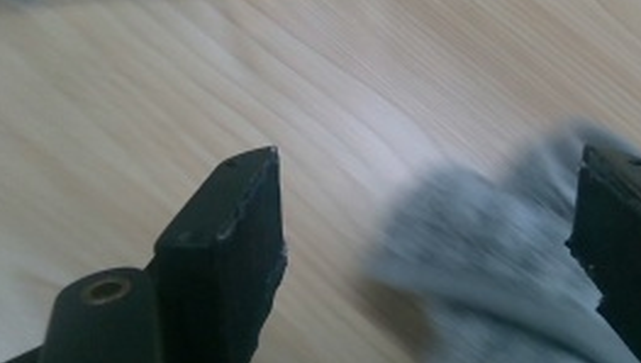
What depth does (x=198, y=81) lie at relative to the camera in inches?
8.43

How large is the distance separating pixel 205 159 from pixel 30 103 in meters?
0.075

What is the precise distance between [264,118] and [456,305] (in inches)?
3.91

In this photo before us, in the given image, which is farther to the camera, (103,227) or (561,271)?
(103,227)

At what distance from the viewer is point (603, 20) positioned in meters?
0.204

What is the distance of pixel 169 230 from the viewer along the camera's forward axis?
0.075 m

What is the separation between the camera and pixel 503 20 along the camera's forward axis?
20.8cm

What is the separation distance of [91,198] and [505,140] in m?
0.156

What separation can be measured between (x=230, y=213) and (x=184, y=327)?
0.054 ft

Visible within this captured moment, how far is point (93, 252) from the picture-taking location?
20.0 cm

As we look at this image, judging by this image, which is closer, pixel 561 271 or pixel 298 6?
pixel 561 271

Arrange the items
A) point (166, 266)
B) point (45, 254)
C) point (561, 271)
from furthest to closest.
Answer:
1. point (45, 254)
2. point (561, 271)
3. point (166, 266)

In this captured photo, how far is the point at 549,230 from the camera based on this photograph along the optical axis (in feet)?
0.594

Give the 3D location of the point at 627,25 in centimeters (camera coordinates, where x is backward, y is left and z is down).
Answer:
(-20.2, -12.7, -6.4)

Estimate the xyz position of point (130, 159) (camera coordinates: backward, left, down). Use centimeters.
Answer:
(-20.8, 7.0, -0.9)

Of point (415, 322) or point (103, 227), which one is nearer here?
point (415, 322)

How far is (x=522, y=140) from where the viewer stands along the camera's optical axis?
194 mm

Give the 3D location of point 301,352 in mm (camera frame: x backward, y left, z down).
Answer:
(-183, 6, 57)

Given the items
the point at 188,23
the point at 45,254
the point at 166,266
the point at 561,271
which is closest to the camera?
the point at 166,266

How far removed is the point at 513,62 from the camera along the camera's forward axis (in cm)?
20.3

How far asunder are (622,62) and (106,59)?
0.208 metres

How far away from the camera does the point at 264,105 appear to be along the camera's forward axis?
0.209 m
